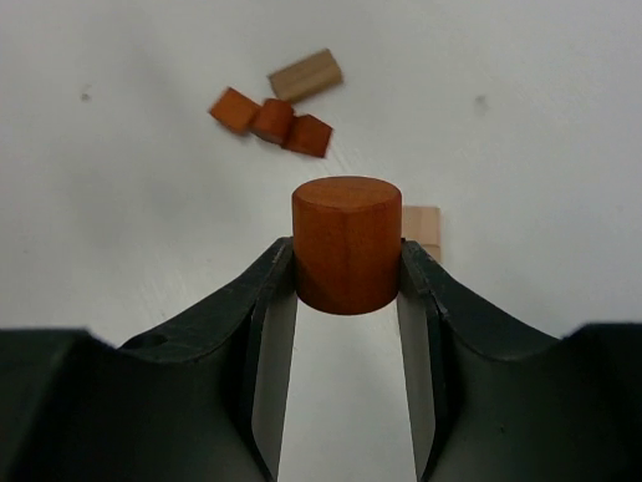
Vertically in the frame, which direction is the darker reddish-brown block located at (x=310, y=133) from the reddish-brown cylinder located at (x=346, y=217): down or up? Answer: up
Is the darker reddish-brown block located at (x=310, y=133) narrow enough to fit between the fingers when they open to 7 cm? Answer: yes
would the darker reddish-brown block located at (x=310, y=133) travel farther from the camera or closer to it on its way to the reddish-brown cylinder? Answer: closer
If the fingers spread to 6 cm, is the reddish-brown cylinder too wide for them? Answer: no
